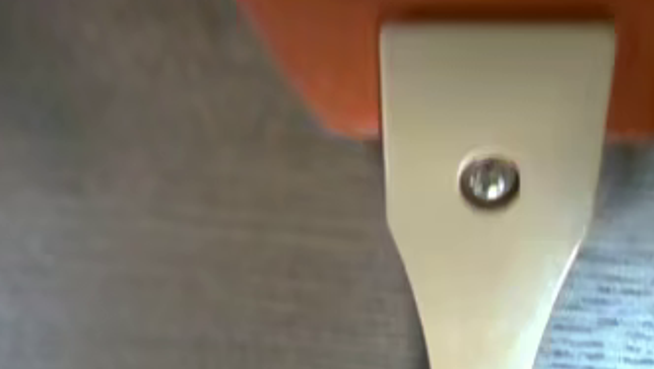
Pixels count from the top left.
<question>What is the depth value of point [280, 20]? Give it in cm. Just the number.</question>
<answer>9.9</answer>
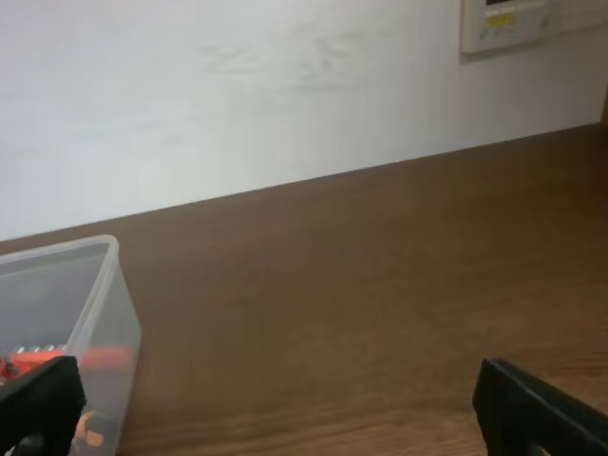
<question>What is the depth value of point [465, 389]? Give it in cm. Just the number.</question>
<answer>28.5</answer>
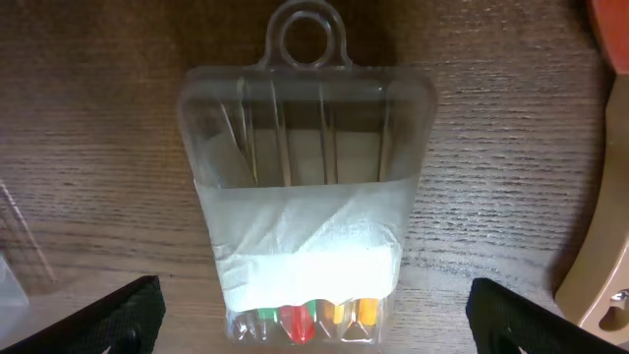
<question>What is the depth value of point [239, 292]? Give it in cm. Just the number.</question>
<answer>10.5</answer>
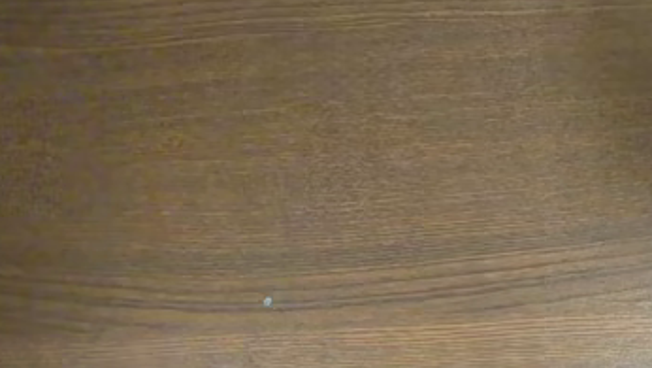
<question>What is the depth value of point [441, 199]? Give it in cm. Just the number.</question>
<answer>35.4</answer>
